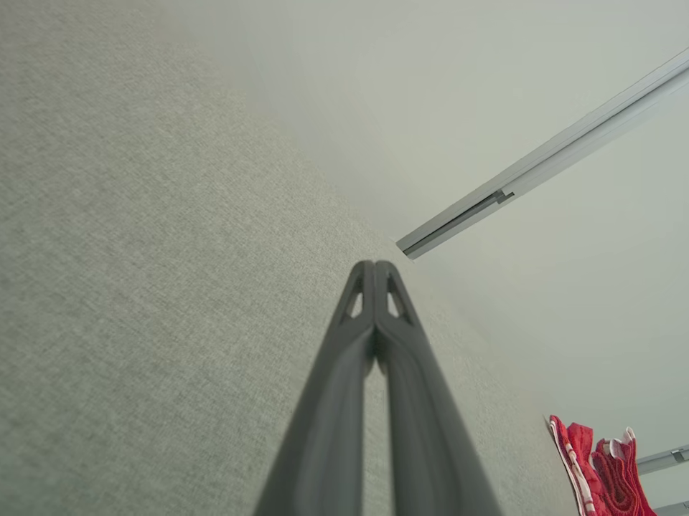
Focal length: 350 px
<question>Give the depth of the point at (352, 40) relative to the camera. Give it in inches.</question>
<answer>About 23.4 in.</answer>
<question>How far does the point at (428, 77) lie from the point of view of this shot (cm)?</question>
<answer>The depth is 59.9 cm.</answer>
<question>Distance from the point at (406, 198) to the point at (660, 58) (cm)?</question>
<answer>Around 49.8 cm, point to point.</answer>
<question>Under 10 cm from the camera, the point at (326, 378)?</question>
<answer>yes</answer>
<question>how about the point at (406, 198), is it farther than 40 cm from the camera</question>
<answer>yes</answer>
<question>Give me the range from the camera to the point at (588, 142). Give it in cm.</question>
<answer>About 60.0 cm.</answer>
